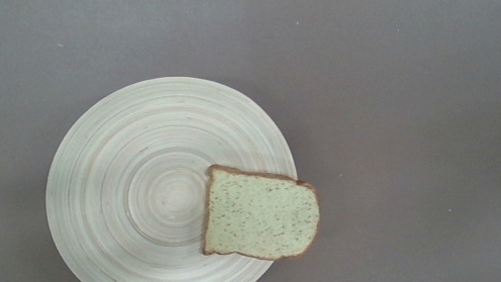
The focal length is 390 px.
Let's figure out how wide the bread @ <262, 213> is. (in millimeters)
139 millimeters
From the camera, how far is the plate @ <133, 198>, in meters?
0.483 meters
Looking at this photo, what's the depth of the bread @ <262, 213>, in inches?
19.2 inches
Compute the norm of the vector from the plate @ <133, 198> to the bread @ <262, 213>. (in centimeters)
16.0 centimeters
